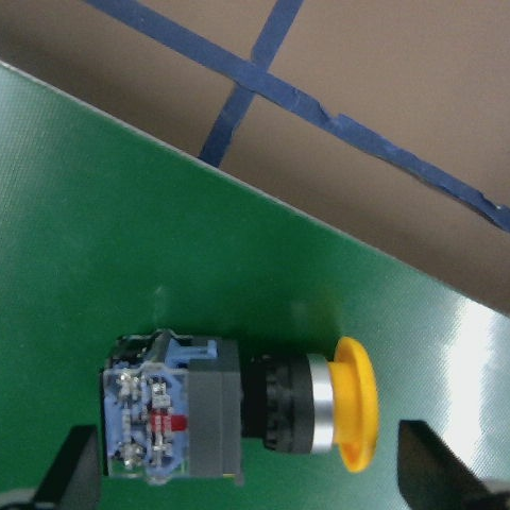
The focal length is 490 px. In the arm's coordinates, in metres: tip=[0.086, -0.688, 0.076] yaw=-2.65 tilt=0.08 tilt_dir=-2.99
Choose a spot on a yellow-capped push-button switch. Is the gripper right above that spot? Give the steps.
Yellow-capped push-button switch: pixel (226, 409)
Going straight down, the gripper lands at: (244, 432)
Gap right in the image ≈ -0.008 m
Gap up in the image ≈ 0.020 m
Image right, in the arm's axes = (cos(yaw), sin(yaw)) = (cos(-2.65), sin(-2.65)) = (-0.882, -0.472)
Image up, in the arm's axes = (-sin(yaw), cos(yaw)) = (0.472, -0.882)
Move = gap right × image right + gap up × image up = -0.008 × (-0.882, -0.472) + 0.020 × (0.472, -0.882) = (0.016, -0.014) m
Target = tip + move = (0.086, -0.688) + (0.016, -0.014) = (0.102, -0.702) m
Distance to move = √(0.016² + (-0.014)²) = 0.021 m
Lined up (within 0.02 m)? 0.021 ≥ 0.02, so no
